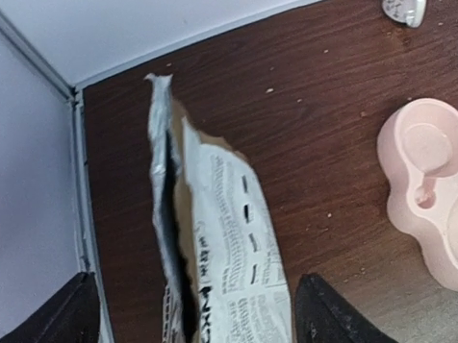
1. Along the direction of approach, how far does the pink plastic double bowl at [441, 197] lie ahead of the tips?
About 212 millimetres.
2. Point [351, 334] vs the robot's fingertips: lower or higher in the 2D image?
Lower.
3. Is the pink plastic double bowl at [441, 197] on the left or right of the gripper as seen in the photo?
Right.
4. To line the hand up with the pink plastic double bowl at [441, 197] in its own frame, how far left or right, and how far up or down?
330 millimetres right / 143 millimetres down.
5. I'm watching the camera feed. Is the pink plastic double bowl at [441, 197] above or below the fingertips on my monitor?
Above.
